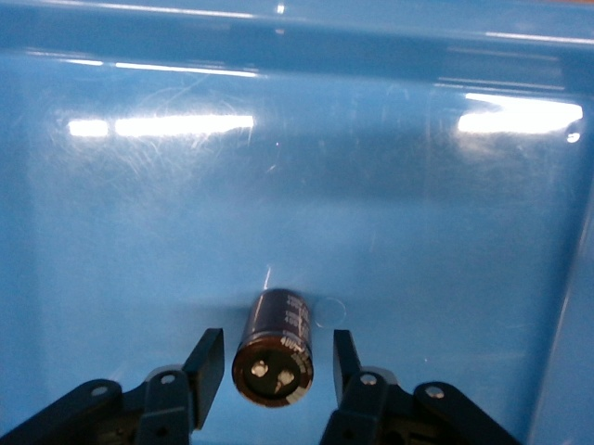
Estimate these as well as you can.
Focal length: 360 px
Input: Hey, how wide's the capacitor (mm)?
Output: 27 millimeters
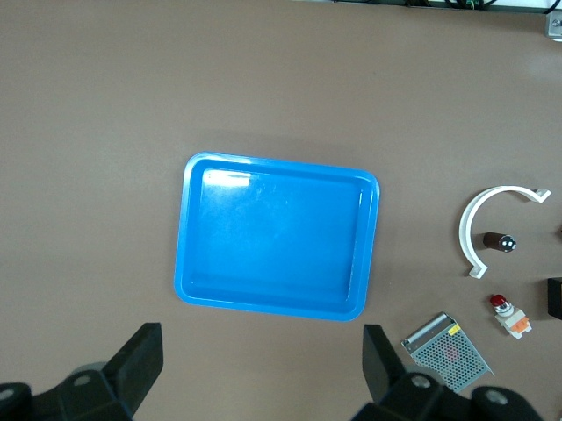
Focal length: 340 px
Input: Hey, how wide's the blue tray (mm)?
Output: 331 millimeters
